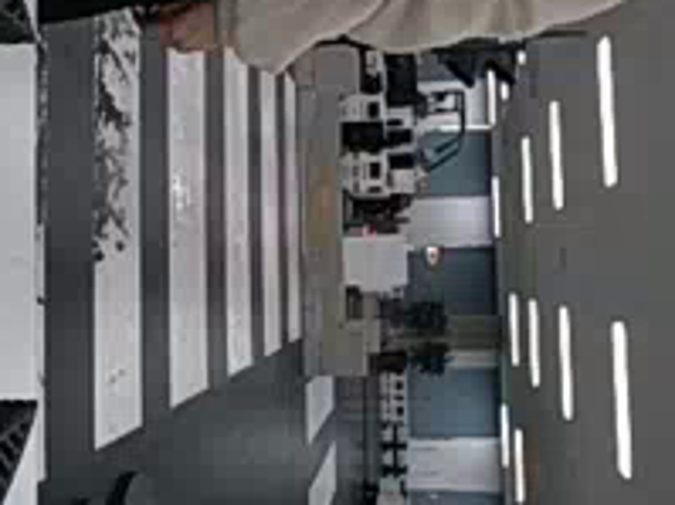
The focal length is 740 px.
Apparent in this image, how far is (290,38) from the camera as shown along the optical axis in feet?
2.954

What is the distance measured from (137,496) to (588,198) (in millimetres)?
5731

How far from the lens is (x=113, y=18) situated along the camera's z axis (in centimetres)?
257.6

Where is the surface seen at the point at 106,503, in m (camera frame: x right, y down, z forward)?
(-0.779, 0.844, 2.473)

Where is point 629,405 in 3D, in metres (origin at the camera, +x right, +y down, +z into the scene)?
(2.310, 1.209, 6.065)

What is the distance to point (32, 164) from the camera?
23.78 inches

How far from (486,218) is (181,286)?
7888mm

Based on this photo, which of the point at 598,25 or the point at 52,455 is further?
the point at 598,25

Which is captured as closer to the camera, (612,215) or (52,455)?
(52,455)

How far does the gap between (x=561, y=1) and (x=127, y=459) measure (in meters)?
2.315

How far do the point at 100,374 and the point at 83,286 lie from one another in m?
0.326

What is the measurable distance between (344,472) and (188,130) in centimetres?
685.0

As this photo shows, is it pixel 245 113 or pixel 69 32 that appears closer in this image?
pixel 69 32

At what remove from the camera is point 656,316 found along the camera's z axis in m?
5.289

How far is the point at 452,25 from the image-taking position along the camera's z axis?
0.889m

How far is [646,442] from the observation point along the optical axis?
5.619 m

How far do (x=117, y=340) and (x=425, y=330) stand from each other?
28.538ft

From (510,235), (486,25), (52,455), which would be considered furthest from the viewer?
(510,235)

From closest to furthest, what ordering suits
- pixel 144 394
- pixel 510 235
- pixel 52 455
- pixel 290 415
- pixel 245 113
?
pixel 52 455 → pixel 144 394 → pixel 245 113 → pixel 290 415 → pixel 510 235

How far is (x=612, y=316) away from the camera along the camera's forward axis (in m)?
6.471

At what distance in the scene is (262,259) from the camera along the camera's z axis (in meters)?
4.967

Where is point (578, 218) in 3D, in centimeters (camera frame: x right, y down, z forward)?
(243.4, -35.5, 763.8)

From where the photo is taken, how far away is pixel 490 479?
1111.5 centimetres
